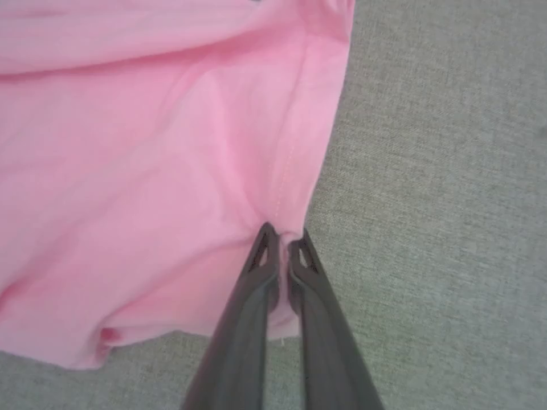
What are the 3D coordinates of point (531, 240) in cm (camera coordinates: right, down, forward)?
(11.1, 1.5, 11.8)

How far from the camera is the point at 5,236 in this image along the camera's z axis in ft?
0.365

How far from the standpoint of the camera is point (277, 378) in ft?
0.359

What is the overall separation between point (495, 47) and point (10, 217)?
9.14 inches

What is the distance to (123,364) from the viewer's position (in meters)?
0.111

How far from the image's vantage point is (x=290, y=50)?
11.6cm

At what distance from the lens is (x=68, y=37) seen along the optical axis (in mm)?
116

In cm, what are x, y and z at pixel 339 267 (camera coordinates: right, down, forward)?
(2.7, 2.6, 11.6)

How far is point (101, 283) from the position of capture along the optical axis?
0.355 ft

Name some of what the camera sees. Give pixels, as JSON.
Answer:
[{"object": "hem", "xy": [326, 102]}]

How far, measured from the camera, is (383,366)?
0.368 feet

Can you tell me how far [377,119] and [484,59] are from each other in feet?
0.205

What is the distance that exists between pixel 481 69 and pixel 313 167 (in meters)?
0.099

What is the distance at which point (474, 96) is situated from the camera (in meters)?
0.128

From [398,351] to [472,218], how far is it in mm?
64
